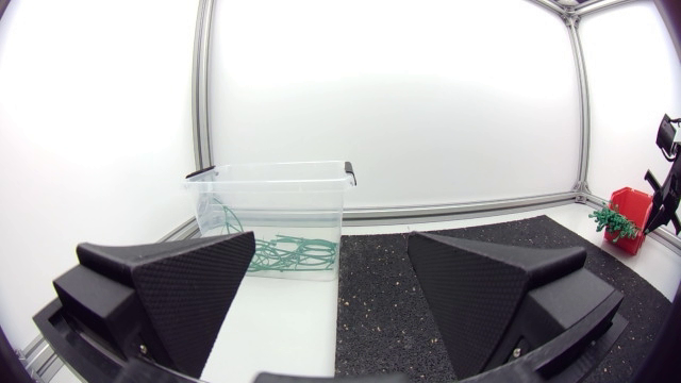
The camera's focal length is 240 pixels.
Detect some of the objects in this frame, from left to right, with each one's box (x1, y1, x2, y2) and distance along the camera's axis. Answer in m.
clear plastic bin: [186, 162, 355, 281], 0.337 m
green cable: [214, 198, 338, 272], 0.366 m
black rubber mat: [335, 216, 670, 383], 0.251 m

